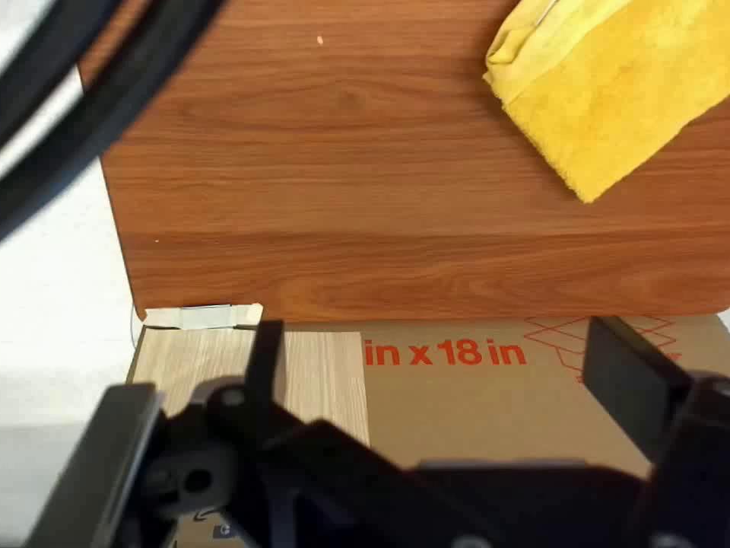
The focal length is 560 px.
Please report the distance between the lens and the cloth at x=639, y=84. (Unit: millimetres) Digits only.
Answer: 447
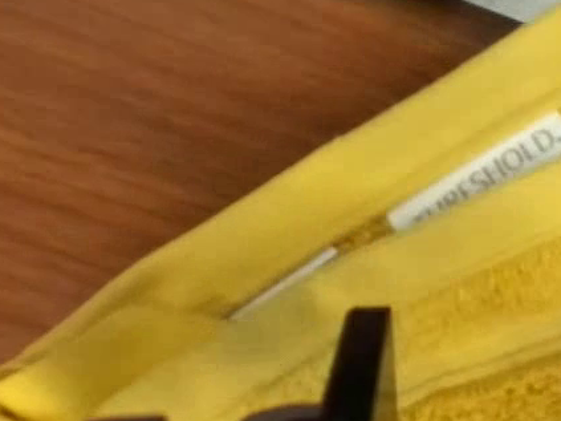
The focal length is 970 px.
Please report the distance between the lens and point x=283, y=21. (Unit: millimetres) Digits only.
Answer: 196
